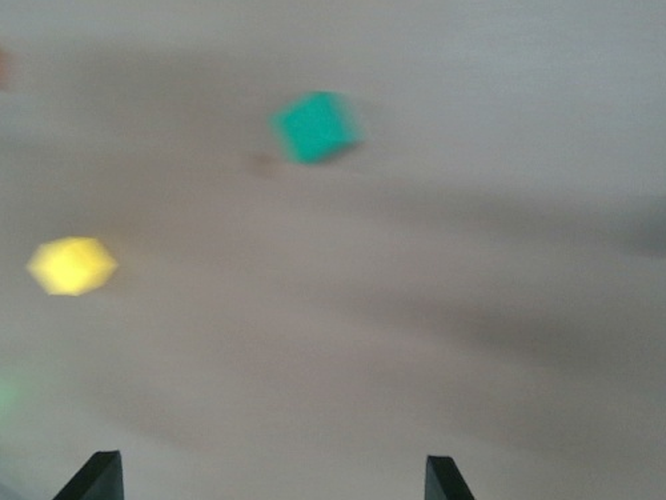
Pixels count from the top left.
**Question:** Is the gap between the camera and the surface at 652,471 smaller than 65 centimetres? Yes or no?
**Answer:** yes

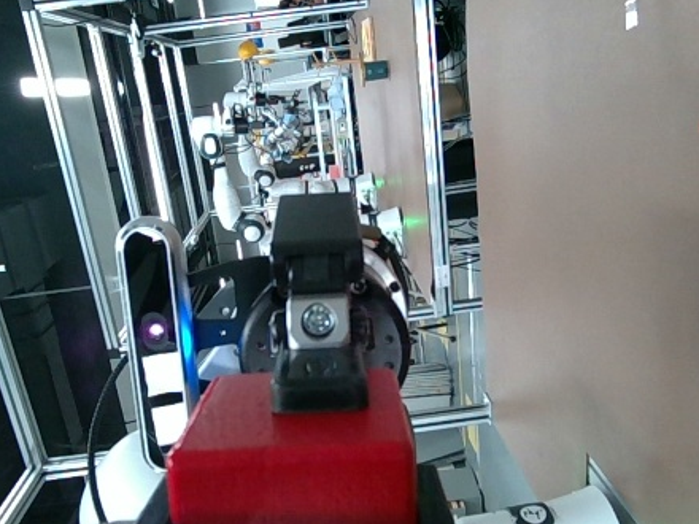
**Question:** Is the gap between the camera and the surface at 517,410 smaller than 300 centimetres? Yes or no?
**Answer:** yes

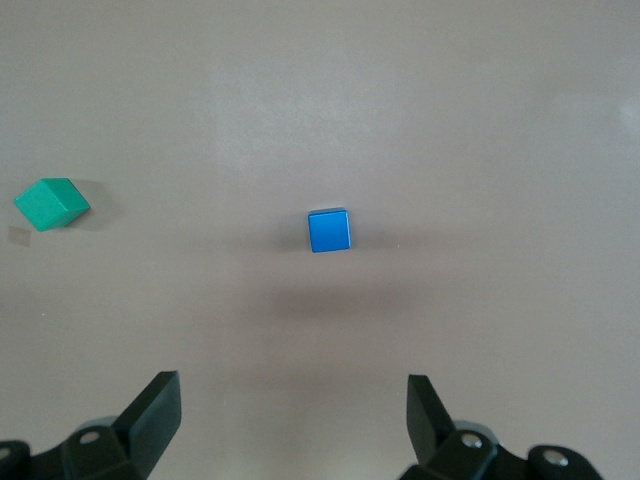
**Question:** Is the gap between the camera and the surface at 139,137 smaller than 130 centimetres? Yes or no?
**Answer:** yes

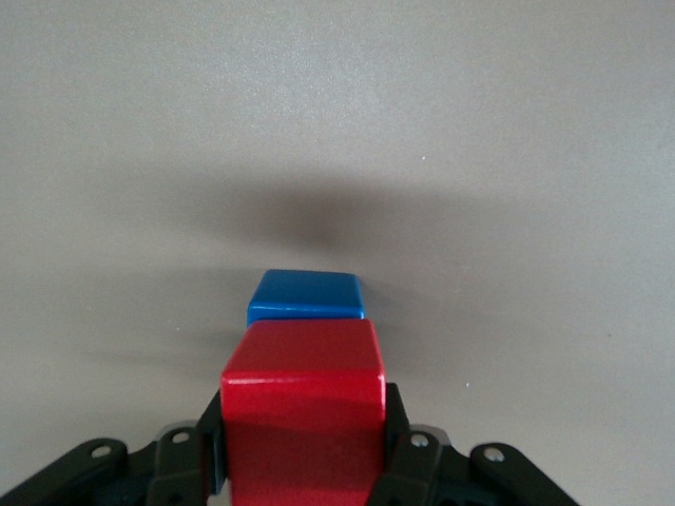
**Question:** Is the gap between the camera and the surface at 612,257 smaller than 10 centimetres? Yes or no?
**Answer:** no

